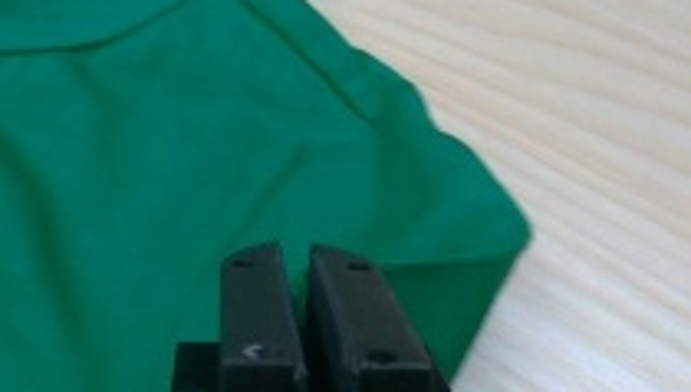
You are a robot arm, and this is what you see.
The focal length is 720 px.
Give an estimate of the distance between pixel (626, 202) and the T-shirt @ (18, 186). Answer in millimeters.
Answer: 137 mm
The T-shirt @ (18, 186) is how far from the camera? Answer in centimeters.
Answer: 15.2 cm
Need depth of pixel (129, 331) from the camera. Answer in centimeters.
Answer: 12.8 cm
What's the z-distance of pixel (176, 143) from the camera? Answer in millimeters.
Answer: 164 mm
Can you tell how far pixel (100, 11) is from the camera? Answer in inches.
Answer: 7.0 in
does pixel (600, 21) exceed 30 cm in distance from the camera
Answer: Nope
